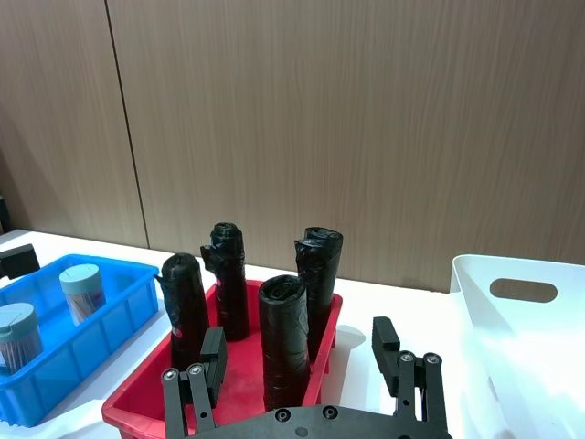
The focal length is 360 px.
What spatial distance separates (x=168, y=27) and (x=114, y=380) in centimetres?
52.8

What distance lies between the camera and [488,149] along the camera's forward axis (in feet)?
1.64

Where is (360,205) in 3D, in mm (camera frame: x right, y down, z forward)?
(113, -24, 588)

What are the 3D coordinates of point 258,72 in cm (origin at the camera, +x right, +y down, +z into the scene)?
(-5.2, -23.1, 56.3)

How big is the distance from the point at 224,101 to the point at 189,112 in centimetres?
7.1

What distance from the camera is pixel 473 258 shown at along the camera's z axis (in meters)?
0.46

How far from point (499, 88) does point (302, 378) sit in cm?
43.7

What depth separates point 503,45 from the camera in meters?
0.45

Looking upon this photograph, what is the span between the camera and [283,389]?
1.097 feet

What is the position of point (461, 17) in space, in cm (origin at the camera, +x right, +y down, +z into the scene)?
(21.7, -25.9, 45.6)

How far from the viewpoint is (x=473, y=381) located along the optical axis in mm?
317

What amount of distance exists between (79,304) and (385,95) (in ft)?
1.71

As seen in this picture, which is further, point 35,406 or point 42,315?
point 42,315

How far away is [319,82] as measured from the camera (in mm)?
540

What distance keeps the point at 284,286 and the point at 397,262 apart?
1.113ft

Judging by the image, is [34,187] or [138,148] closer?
[138,148]

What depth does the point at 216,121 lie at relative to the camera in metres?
0.61

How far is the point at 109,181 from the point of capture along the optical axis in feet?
2.39

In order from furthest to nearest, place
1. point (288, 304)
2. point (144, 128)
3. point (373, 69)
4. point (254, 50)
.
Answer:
1. point (144, 128)
2. point (254, 50)
3. point (373, 69)
4. point (288, 304)

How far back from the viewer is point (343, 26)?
50.2 centimetres

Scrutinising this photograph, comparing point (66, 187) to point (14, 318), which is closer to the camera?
point (14, 318)

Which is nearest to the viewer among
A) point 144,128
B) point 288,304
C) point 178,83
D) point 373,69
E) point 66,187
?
point 288,304

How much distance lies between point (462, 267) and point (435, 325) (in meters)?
0.11
